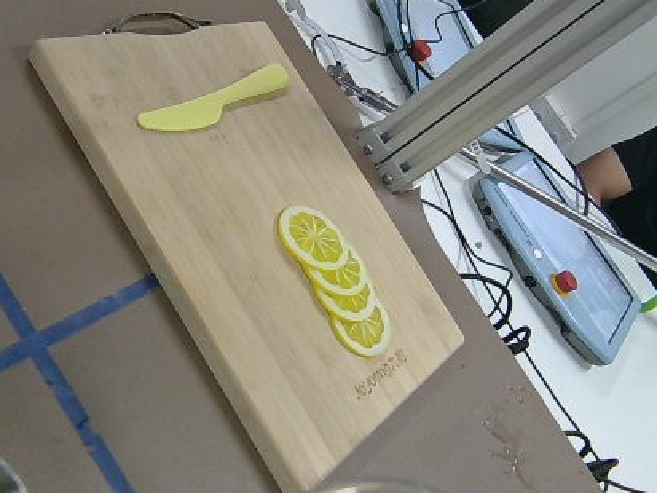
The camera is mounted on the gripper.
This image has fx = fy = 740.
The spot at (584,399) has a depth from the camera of 96 cm.
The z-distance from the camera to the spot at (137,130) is 48 cm.
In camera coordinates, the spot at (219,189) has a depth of 51 cm.
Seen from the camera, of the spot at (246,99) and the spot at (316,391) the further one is the spot at (246,99).
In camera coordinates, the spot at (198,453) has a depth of 43 cm.
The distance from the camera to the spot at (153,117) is 50 cm.
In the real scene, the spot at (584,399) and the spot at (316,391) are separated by 59 cm, point to point.
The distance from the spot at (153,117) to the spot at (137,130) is 2 cm.
